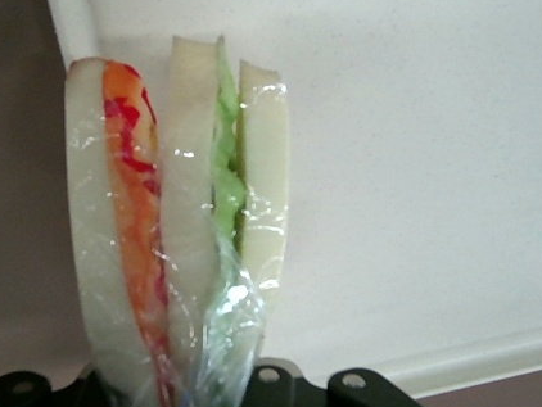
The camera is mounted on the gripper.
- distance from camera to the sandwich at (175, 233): 0.104 metres
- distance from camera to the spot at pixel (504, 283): 0.265 metres
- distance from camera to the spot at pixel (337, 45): 0.178 metres
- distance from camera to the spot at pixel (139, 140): 0.109 metres
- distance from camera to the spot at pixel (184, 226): 0.105 metres
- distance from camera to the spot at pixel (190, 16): 0.159 metres
